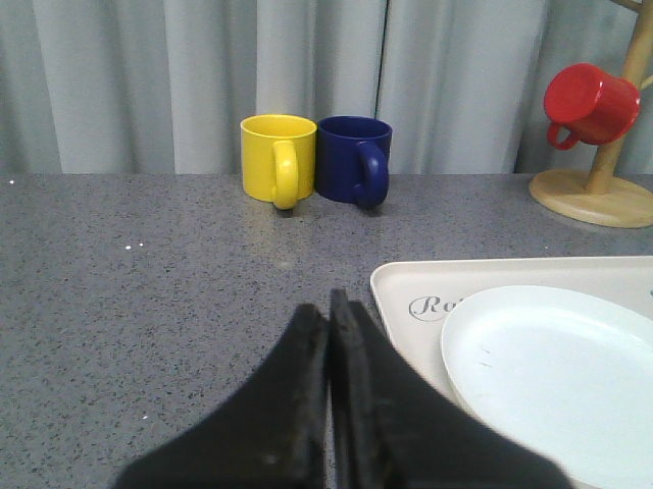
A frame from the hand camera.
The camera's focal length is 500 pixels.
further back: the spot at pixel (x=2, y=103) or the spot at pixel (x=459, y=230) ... The spot at pixel (x=2, y=103)
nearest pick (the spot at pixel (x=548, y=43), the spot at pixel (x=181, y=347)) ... The spot at pixel (x=181, y=347)
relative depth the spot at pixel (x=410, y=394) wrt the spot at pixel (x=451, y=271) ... -38 centimetres
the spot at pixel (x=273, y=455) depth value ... 6 centimetres
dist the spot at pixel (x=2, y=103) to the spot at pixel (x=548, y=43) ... 68 centimetres
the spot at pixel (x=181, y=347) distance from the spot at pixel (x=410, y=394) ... 31 centimetres
